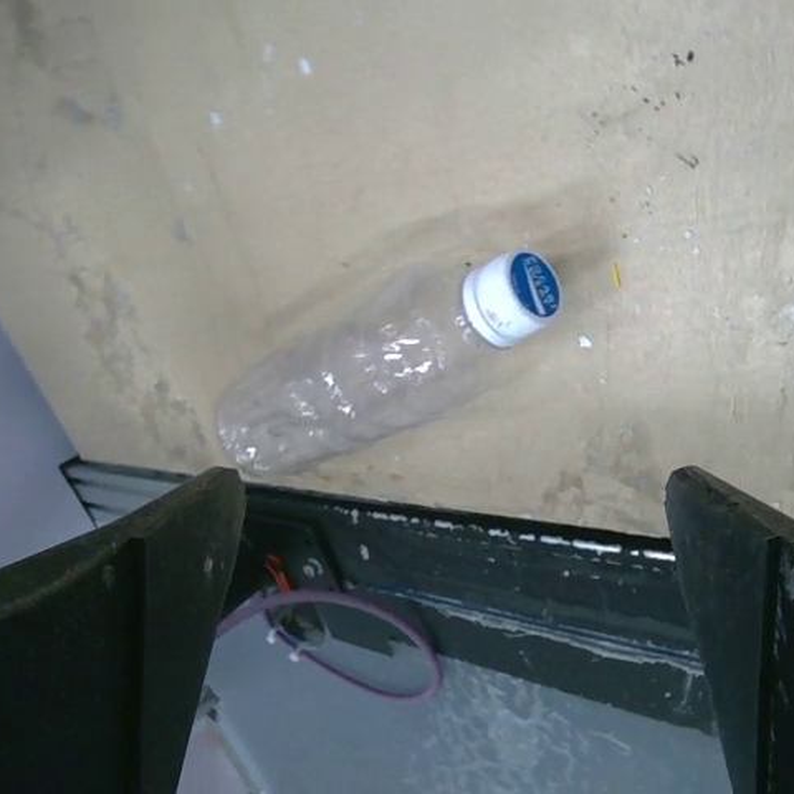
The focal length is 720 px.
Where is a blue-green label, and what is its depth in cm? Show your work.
Position in the image: (533, 277)
Endpoints: (512, 262), (558, 307)
Apparent size = sqrt((558 - 512)^2 + (307 - 262)^2) = 64 px
Physical size ≈ 2.3 cm
Distance from the camera = focal length * physical size / apparent size = 720 * 2.3 / 64 = 25.9 cm
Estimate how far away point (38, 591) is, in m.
0.083
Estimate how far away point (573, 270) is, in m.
0.276
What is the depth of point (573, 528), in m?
0.351
